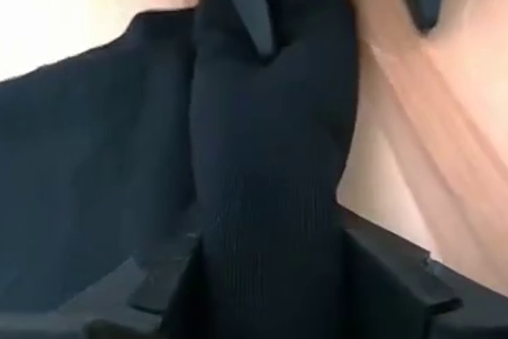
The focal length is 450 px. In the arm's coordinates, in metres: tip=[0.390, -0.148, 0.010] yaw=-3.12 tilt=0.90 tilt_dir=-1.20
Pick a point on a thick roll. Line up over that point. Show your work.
Thick roll: pixel (273, 162)
Spot straight below the gripper: (267, 231)
Offset right in the image ~ 0.005 m
Offset up in the image ~ 0.012 m
Image right, in the arm's axes = (cos(yaw), sin(yaw)) = (cos(-3.12), sin(-3.12)) = (-1.000, -0.022)
Image up, in the arm's axes = (-sin(yaw), cos(yaw)) = (0.022, -1.000)
Move = offset right * image right + offset up * image up = 0.005 * (-1.000, -0.022) + 0.012 * (0.022, -1.000) = (-0.005, -0.012) m
New position = tip + move = (0.390, -0.148) + (-0.005, -0.012) = (0.385, -0.160) m
Distance to move = sqrt((-0.005)**2 + (-0.012)**2) = 0.013 m
Already lined up (within 0.02 m)? 0.013 < 0.02, so yes
